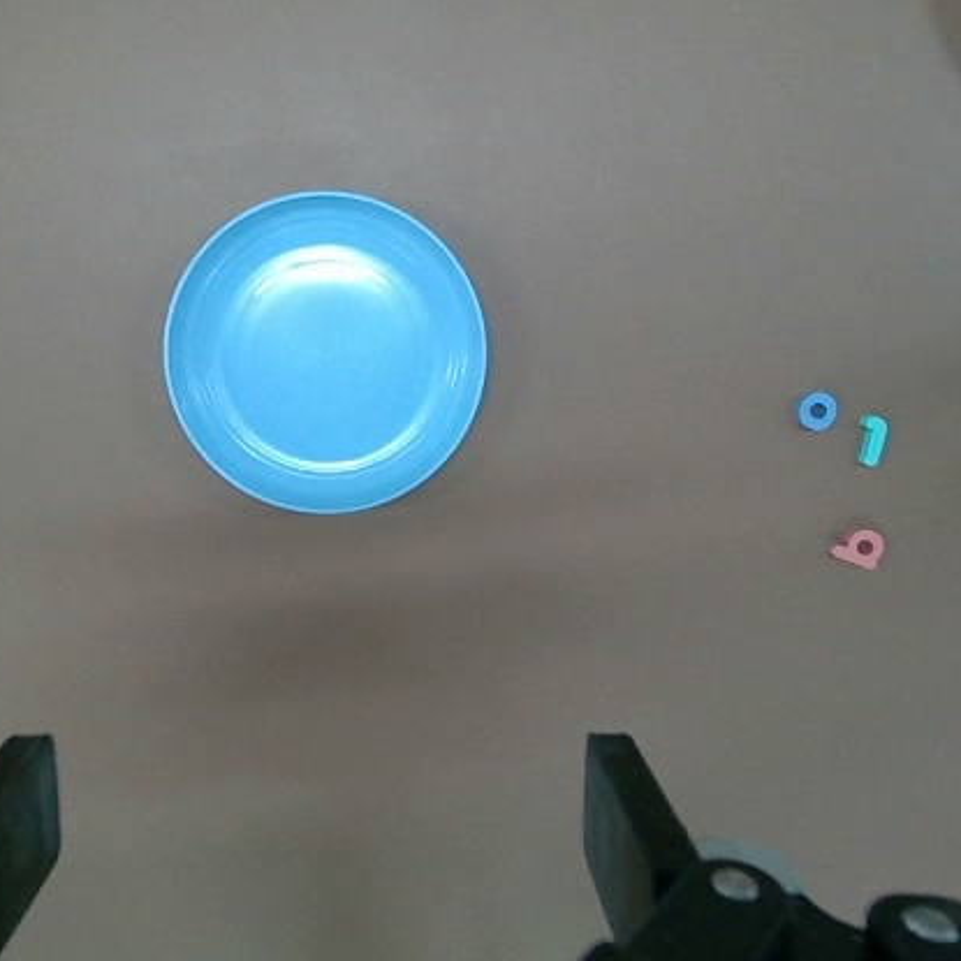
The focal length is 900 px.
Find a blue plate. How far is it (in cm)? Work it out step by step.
Pixel: (327, 348)
Edges: (163, 353), (487, 353)
Span in pixels = 487 - 163 = 324 px
Real span ≈ 19.8 cm
Depth = focal length × real span / span in pixels = 900 × 19.8 / 324 = 55.0 cm
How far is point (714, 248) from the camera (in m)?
0.571
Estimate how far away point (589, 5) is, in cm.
55.0
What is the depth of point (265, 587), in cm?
59.2
